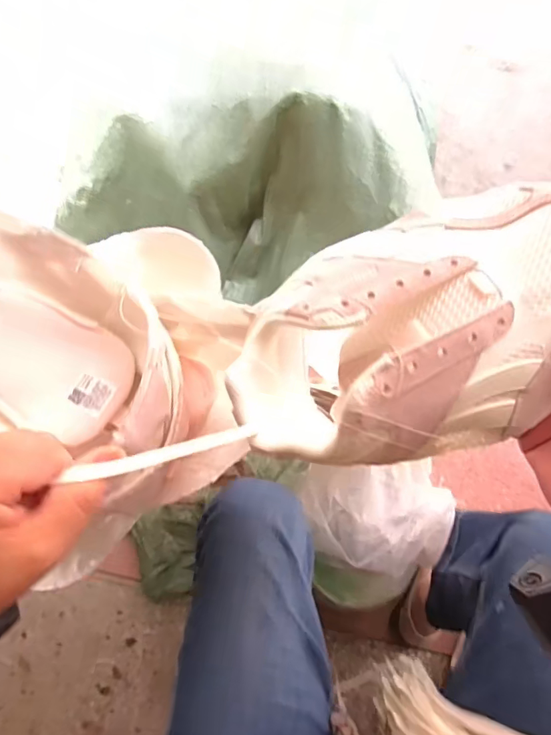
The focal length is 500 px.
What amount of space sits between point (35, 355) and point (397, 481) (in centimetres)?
41.1

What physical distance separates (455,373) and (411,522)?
35.8 centimetres

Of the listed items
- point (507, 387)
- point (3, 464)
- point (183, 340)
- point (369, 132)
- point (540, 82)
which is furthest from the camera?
point (540, 82)

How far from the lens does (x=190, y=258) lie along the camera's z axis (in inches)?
17.17

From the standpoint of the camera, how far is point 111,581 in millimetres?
859

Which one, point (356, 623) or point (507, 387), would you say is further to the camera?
point (356, 623)

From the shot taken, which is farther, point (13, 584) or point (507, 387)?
point (507, 387)

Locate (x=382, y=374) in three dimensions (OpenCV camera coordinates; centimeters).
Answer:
(5.5, 0.4, 25.4)

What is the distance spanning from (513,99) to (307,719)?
1343mm

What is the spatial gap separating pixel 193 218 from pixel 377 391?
66.8 cm

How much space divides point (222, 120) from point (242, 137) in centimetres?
3.7

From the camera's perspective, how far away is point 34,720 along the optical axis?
0.805m

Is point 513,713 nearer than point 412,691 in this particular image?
Yes

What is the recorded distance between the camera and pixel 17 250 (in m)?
0.327

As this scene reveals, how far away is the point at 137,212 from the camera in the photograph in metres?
0.881

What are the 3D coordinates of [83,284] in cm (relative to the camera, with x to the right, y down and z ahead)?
(-12.8, -5.4, 35.1)

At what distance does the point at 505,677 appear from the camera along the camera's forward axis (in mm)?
416

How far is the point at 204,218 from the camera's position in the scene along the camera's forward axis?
0.854 metres

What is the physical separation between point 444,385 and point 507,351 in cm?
3.7

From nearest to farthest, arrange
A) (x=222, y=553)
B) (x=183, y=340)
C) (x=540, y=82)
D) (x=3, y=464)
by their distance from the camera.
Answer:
(x=3, y=464) < (x=183, y=340) < (x=222, y=553) < (x=540, y=82)

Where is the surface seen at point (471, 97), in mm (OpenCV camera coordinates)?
(456, -619, 1193)

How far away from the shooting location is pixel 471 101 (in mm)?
1190

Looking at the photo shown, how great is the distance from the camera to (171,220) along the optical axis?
854mm
